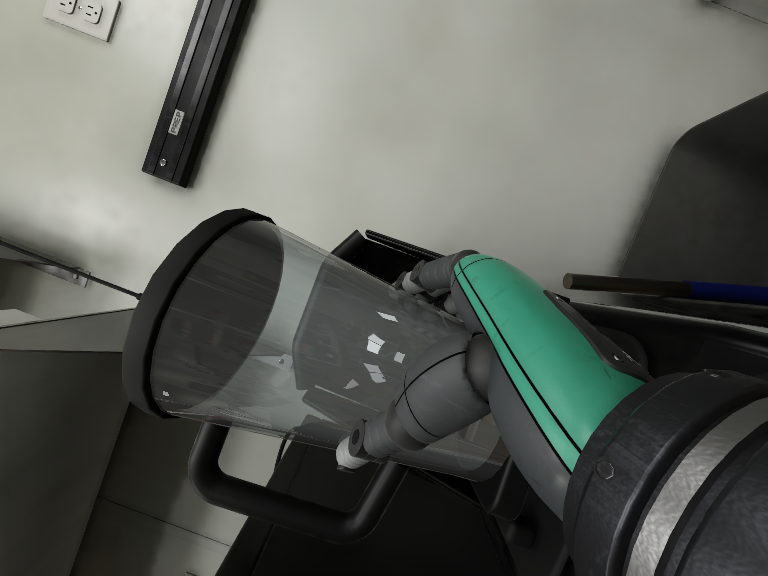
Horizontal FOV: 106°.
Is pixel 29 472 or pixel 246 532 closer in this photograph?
pixel 246 532

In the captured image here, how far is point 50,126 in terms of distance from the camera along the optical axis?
20.27 inches

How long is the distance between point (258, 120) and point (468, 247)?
43.0 cm

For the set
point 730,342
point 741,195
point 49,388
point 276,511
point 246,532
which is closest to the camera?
point 730,342

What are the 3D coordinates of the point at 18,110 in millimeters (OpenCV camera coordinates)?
(-643, -312, 514)

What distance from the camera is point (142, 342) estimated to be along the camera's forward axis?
132 mm

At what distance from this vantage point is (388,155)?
511 mm

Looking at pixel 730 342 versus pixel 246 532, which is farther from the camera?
pixel 246 532

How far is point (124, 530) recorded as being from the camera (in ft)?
1.809

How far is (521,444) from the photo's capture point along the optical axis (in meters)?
0.072

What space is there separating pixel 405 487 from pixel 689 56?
82.4cm

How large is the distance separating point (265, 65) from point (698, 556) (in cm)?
67.5

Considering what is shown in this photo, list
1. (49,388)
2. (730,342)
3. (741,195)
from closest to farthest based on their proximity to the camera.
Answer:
(730,342) → (49,388) → (741,195)

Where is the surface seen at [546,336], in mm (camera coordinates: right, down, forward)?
(45, 13, 81)

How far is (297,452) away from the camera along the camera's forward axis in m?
0.364

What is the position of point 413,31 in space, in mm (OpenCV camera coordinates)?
(50, -439, 500)

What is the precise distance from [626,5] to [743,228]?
1.387 ft

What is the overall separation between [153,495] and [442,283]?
2.364 ft

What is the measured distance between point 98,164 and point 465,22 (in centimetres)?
68.6

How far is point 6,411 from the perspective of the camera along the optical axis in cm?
34.1

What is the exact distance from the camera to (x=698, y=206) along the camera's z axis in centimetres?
48.8

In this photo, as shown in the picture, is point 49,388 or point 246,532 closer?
point 246,532

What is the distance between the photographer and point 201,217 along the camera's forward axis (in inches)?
20.47
